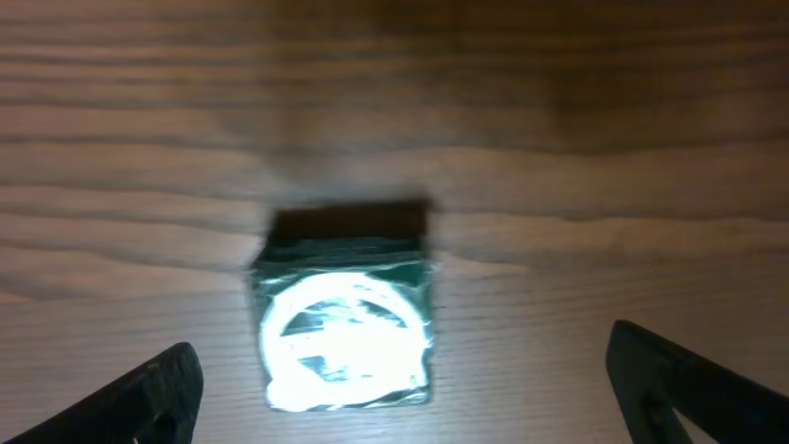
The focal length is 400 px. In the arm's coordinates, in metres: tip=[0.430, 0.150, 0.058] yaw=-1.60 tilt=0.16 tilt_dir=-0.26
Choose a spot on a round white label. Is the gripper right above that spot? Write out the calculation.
Round white label: pixel (345, 327)
Spot straight below the gripper: (386, 289)
Gap right in the picture: about -0.014 m
Gap up in the picture: about -0.013 m
Picture right, in the arm's axes = (cos(yaw), sin(yaw)) = (cos(-1.60), sin(-1.60)) = (-0.029, -1.000)
Picture up, in the arm's axes = (-sin(yaw), cos(yaw)) = (1.000, -0.029)
Move = gap right * picture right + gap up * picture up = -0.014 * (-0.029, -1.000) + (-0.013) * (1.000, -0.029) = (-0.013, 0.014) m
New position = tip + move = (0.430, 0.150) + (-0.013, 0.014) = (0.417, 0.164) m
Length of the move = sqrt((-0.013)^2 + 0.014^2) = 0.019 m
Lined up (within 0.02 m)? 0.019 < 0.02, so yes
